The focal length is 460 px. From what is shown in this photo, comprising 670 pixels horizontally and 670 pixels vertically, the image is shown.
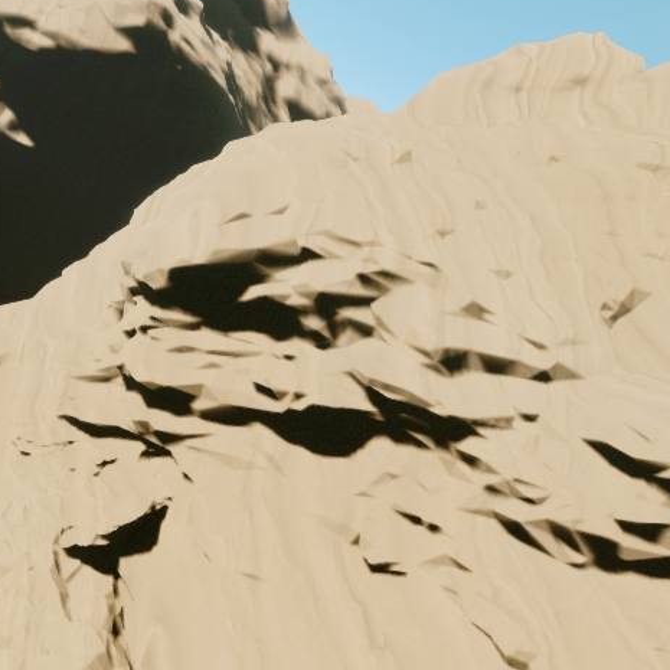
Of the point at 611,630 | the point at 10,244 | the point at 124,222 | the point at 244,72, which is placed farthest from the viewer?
the point at 244,72

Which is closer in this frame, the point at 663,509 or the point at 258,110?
the point at 663,509

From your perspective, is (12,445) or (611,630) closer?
(611,630)

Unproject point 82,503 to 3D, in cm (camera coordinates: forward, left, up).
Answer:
(1643, 941, -625)

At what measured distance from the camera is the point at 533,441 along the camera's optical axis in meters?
14.9

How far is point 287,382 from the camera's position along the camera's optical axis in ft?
52.1

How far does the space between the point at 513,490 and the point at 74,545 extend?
48.7ft

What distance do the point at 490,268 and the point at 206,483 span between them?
12.6m

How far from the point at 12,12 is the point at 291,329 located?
1793 inches

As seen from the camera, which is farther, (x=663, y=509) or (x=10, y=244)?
(x=10, y=244)

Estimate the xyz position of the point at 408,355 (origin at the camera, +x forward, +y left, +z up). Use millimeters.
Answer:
(14906, -2245, -609)

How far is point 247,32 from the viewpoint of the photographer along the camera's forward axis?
73.5 meters

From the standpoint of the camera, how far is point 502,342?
50.2 feet

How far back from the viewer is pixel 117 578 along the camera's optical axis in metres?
16.0

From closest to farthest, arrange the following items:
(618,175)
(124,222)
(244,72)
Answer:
(618,175), (124,222), (244,72)

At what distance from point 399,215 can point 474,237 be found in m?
2.90

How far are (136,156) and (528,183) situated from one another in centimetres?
4577

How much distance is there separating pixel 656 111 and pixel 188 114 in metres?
46.6

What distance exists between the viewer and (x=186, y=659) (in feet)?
41.6

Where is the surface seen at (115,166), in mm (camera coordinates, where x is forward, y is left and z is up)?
(49645, 24973, 19213)

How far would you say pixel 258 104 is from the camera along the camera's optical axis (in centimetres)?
7153

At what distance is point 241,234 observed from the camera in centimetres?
1557

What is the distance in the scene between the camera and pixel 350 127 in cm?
2272
